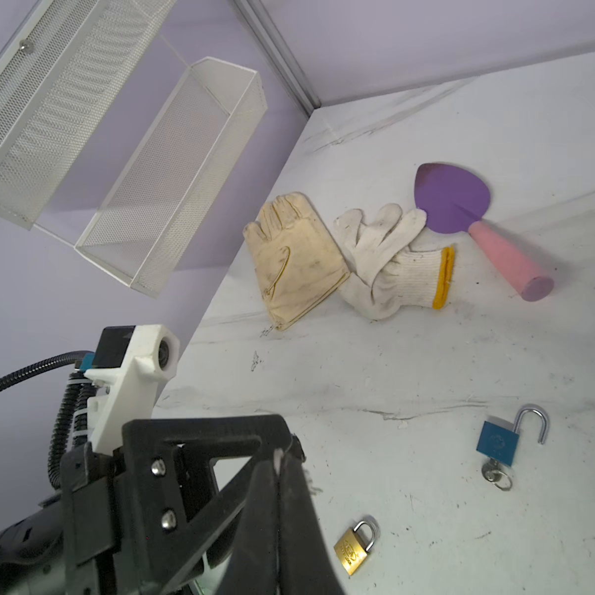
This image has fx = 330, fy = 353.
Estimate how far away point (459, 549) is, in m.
0.263
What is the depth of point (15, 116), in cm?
41.6
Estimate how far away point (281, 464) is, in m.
0.091
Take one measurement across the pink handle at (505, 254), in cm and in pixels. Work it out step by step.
True span ≈ 9.9 cm
Edges: (475, 222), (545, 296)
Apparent span = √((545 - 475)² + (296 - 222)²) = 102 px
